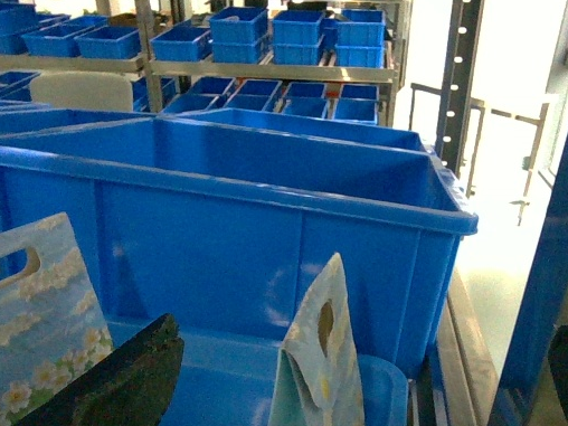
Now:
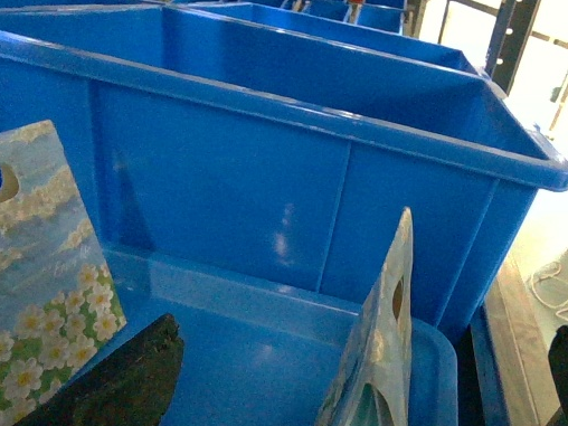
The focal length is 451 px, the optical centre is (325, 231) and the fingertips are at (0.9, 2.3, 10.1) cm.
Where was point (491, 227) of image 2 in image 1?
[424, 271]
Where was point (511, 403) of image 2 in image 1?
[456, 421]
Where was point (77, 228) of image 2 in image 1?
[84, 297]
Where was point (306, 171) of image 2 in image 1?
[271, 238]
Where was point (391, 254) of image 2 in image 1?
[317, 282]
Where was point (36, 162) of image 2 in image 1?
[54, 245]
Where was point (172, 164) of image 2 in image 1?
[164, 243]
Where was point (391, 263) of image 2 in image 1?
[317, 287]
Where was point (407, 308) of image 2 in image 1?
[345, 332]
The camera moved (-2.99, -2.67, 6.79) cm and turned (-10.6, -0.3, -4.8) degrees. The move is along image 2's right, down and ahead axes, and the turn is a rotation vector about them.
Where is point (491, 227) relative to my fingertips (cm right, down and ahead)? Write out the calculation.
Same point in image 1: (424, 271)
Lens distortion: small
With the camera's turn undone = (424, 271) rotated by (10.6, 0.3, 4.8) degrees = (426, 196)
Parallax in x = 426 − 491 = -65 px
Pixels from centre = 426 − 325 = 101 px
Depth = (focal length × move right − pixels from centre × move ahead) ÷ parallax = (451 × (-2.99) − 101 × 6.79) ÷ (-65) = (-1348.49 − 685.79) ÷ (-65) = -2034.28 ÷ (-65) = 31.3 cm
Right of the camera = (x − centre x) × depth ÷ focal length = (491 − 325) × 31.3 ÷ 451 = 11.5 cm
Down from the camera = (y − centre y) × depth ÷ focal length = (227 − 231) × 31.3 ÷ 451 = -0.3 cm
From the fingertips = (right, down, depth) − fingertips = (11.5, -0.3, 31.3) − (0.9, 2.3, 10.1) = (10.6, -2.6, 21.2) cm
Between the fingers? no
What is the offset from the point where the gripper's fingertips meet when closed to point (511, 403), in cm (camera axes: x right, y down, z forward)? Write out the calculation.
Same point in image 1: (456, 421)
Lens distortion: small
With the camera's turn undone = (456, 421) rotated by (10.6, 0.3, 4.8) degrees = (439, 339)
Parallax in x = 439 − 511 = -72 px
Pixels from centre = 439 − 325 = 114 px
Depth = (focal length × move right − pixels from centre × move ahead) ÷ parallax = (451 × (-2.99) − 114 × 6.79) ÷ (-72) = (-1348.49 − 774.06) ÷ (-72) = -2122.55 ÷ (-72) = 29.5 cm
Right of the camera = (x − centre x) × depth ÷ focal length = (511 − 325) × 29.5 ÷ 451 = 12.2 cm
Down from the camera = (y − centre y) × depth ÷ focal length = (403 − 231) × 29.5 ÷ 451 = 11.3 cm
From the fingertips = (right, down, depth) − fingertips = (12.2, 11.3, 29.5) − (0.9, 2.3, 10.1) = (11.3, 9.0, 19.4) cm
Between the fingers? no
